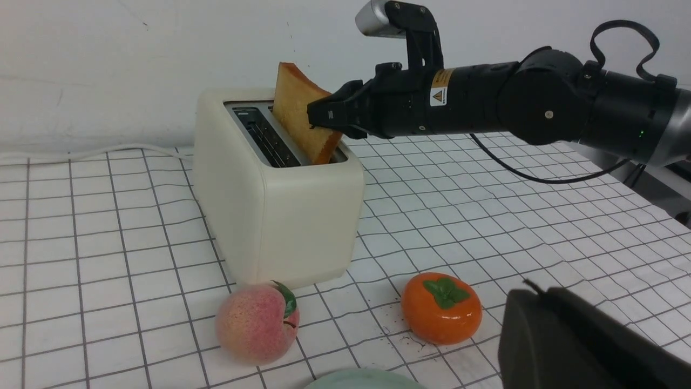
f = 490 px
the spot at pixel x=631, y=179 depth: 1195 mm.
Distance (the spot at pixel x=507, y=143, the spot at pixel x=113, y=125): 758 mm.
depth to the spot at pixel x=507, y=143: 1044 mm.
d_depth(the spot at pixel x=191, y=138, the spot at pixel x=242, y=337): 360 mm.
